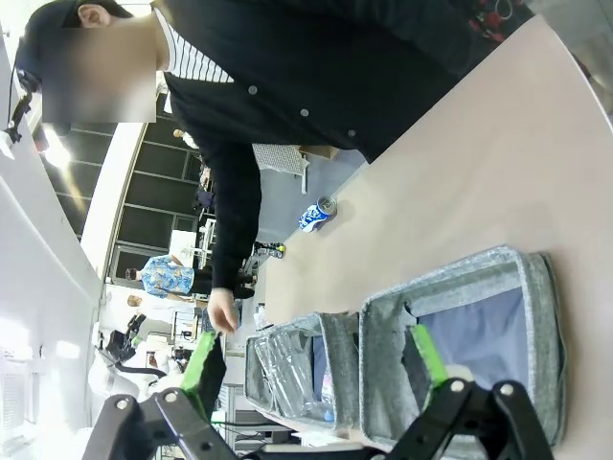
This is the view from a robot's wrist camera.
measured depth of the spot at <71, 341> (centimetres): 363.1
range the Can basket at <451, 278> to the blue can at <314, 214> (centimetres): 52.0
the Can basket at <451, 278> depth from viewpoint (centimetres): 39.0
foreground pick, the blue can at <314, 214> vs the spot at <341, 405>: spot at <341, 405>
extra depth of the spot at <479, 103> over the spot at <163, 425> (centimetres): 36.0
